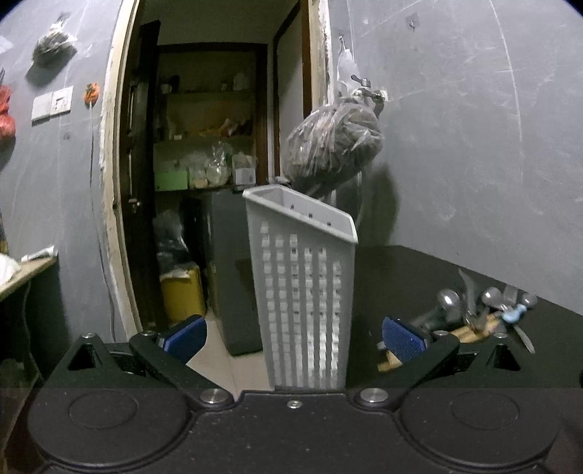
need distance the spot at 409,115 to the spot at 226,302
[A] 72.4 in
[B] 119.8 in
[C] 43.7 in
[C] 43.7 in
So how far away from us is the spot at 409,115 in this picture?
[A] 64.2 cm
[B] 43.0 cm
[A] 64.2 cm
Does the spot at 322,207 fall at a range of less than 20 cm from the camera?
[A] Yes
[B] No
[B] No
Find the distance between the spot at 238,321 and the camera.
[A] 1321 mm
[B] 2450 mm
[A] 1321 mm
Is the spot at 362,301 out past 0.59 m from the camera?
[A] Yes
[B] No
[B] No
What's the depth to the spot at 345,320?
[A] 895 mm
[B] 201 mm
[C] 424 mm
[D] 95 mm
[B] 201 mm
